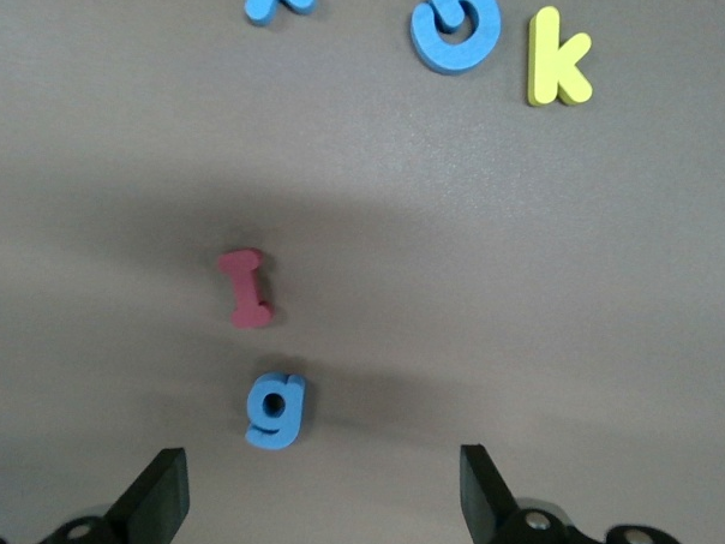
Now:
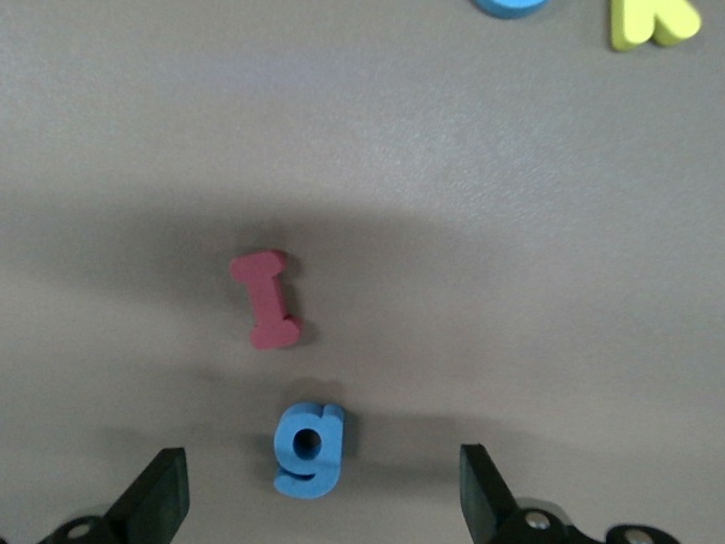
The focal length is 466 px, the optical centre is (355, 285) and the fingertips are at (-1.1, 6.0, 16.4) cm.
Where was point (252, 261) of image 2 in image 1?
[234, 256]
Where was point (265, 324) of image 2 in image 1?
[243, 308]
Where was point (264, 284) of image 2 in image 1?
[244, 275]
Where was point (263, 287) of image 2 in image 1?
[243, 278]
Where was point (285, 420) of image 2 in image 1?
[256, 386]
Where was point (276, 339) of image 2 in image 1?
[252, 320]
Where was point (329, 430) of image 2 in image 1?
[292, 394]
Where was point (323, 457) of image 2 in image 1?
[286, 416]
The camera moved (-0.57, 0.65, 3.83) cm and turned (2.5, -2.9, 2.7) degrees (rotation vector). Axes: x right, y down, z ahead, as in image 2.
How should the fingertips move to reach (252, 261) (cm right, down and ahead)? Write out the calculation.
Same point in image 1: (234, 256)
Lens distortion: small
Without the rotation = (234, 256) rotated by (-2.5, 2.9, -2.7) degrees = (258, 282)
Parallax in y = 282 − 261 = 21 px
Pixels from centre = 282 − 285 = -3 px
Depth = (focal length × move down − pixels from centre × move ahead) / parallax = (466 × 0.65 − (-3) × 3.83) / 21 = (302.9 − (-11.49)) / 21 = 314.39 / 21 = 15.0 cm
Right of the camera = (x − centre x) × depth / focal length = (252 − 355) × 15.0 / 466 = -3.3 cm
Down from the camera = (y − centre y) × depth / focal length = (261 − 285) × 15.0 / 466 = -0.8 cm
From the fingertips = (right, down, depth) − fingertips = (-3.3, -0.8, 15.0) − (-1.1, 6.0, 16.4) = (-2.2, -6.8, -1.4) cm
Between the fingers? no
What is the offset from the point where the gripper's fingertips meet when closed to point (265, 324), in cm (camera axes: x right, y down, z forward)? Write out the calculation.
Same point in image 1: (243, 308)
Lens distortion: small
Without the rotation = (243, 308) rotated by (-2.5, 2.9, -2.7) degrees = (269, 333)
Parallax in y = 333 − 324 = 9 px, too small to triangulate
Depth by eye ≈ 15.3 cm
Right of the camera = (x − centre x) × depth / focal length = (265 − 355) × 15.3 / 466 = -3.0 cm
Down from the camera = (y − centre y) × depth / focal length = (324 − 285) × 15.3 / 466 = 1.3 cm
From the fingertips = (right, down, depth) − fingertips = (-3.0, 1.3, 15.3) − (-1.1, 6.0, 16.4) = (-1.9, -4.7, -1.1) cm
Between the fingers? no
